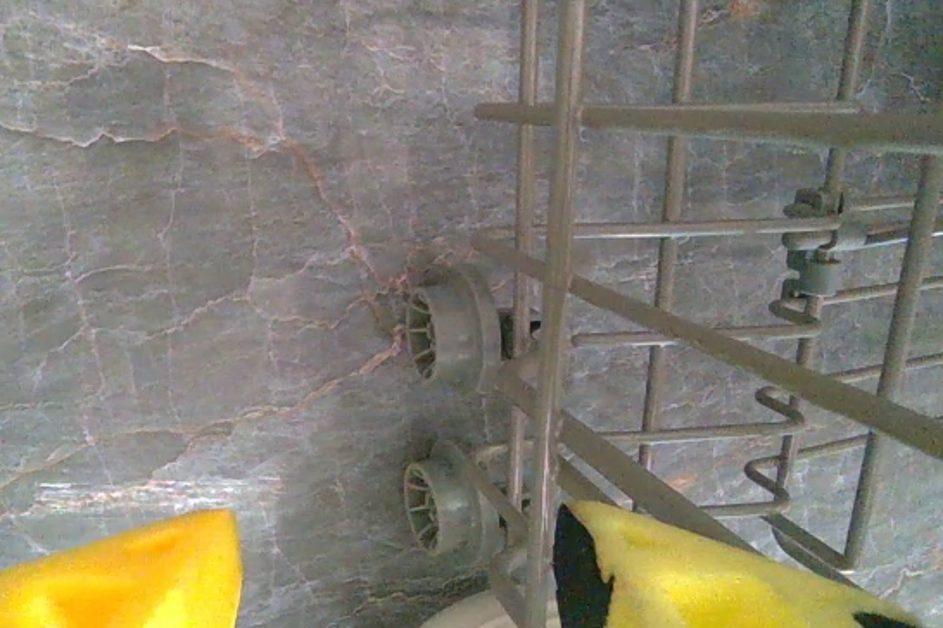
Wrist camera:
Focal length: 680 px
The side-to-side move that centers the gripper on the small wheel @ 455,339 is 1.5cm right.
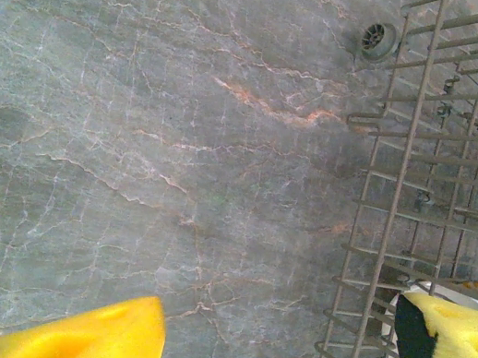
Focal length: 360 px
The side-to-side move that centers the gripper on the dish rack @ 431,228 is 19.7cm right.
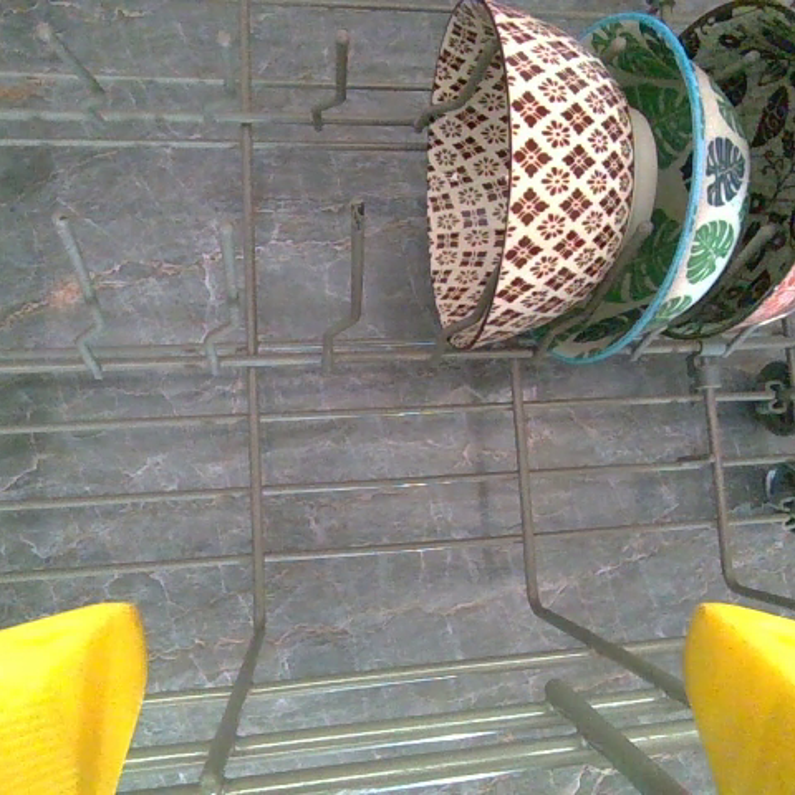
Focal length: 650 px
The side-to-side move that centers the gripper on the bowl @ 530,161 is 3.1cm right.
